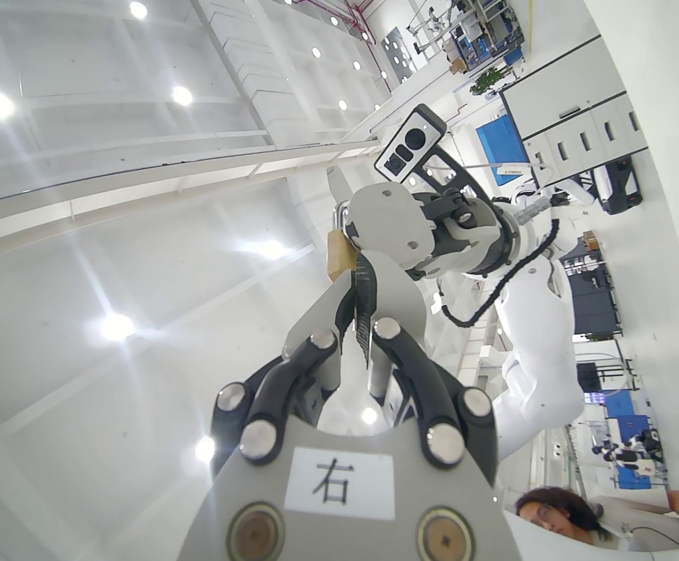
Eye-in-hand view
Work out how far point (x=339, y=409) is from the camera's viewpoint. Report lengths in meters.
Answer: 5.303 meters.
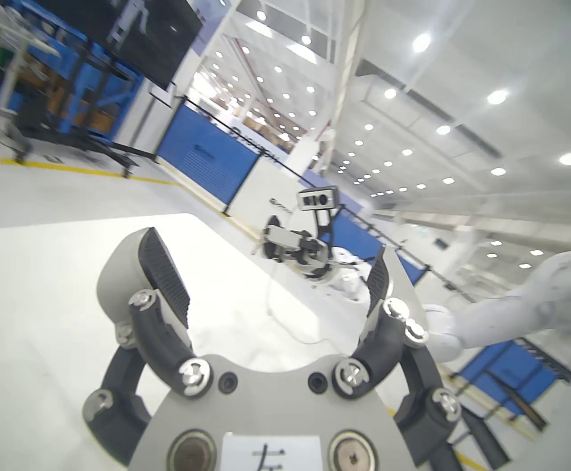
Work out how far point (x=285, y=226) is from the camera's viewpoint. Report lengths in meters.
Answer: 3.387 meters.
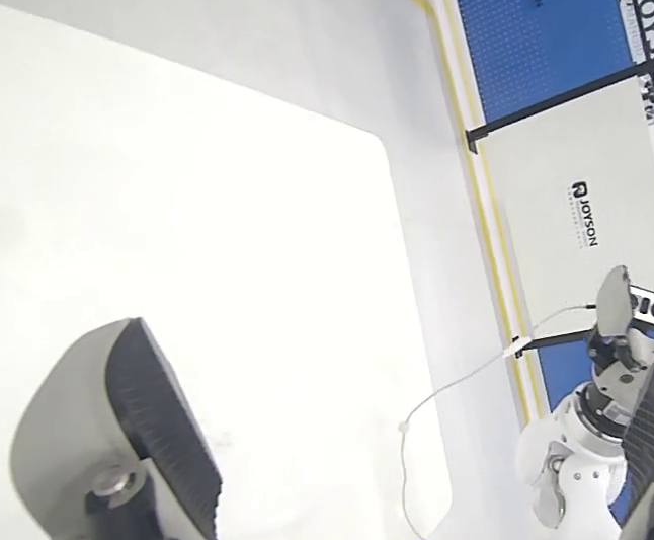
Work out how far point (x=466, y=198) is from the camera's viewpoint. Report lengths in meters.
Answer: 3.090 meters.
